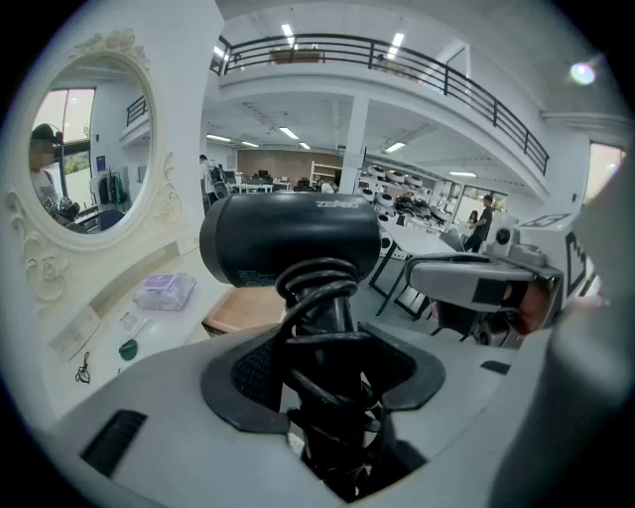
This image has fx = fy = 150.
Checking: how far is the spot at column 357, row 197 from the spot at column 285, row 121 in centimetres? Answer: roughly 441.3 cm
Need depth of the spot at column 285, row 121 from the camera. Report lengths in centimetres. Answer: roughly 296.7 cm
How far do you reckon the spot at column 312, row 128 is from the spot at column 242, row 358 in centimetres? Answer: roughly 470.5 cm
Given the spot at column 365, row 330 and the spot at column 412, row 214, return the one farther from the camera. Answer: the spot at column 412, row 214
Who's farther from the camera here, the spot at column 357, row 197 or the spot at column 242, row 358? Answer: the spot at column 357, row 197
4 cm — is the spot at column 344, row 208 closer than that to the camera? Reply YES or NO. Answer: NO
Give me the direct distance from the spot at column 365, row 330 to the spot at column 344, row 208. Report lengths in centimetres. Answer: roughly 8.8 cm
